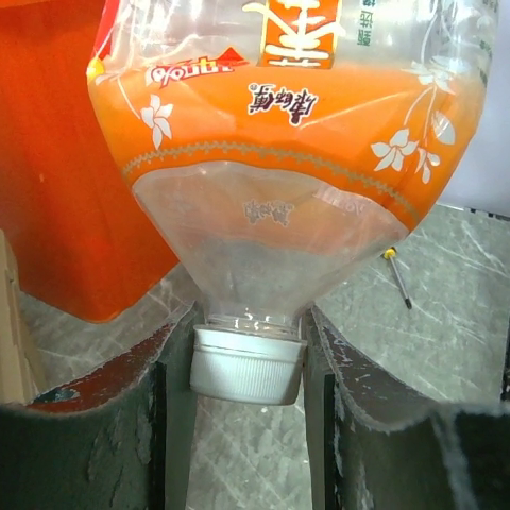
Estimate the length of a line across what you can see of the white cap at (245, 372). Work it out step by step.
True size ≈ 1.7 cm
Opposite edges: (242, 402), (251, 334)
Apparent size = √((251 − 242)² + (402 − 334)²) = 69 px
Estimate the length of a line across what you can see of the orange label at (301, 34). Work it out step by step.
True size ≈ 1.9 cm
Opposite edges: (262, 34), (343, 34)
Apparent size = 343 − 262 = 81 px
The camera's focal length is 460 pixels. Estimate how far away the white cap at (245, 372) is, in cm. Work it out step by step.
Depth = focal length × true size / apparent size = 460 × 1.7 / 69 = 11.3 cm
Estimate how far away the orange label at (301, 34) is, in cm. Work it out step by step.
Depth = focal length × true size / apparent size = 460 × 1.9 / 81 = 10.8 cm
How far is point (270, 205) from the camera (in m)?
0.113
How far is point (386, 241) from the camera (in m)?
0.122
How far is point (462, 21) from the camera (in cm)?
11.4
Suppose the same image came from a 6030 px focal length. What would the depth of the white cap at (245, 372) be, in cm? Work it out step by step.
Depth = focal length × true size / apparent size = 6030 × 1.7 / 69 = 148.6 cm
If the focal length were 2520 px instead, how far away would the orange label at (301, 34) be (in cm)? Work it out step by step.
Depth = focal length × true size / apparent size = 2520 × 1.9 / 81 = 59.1 cm
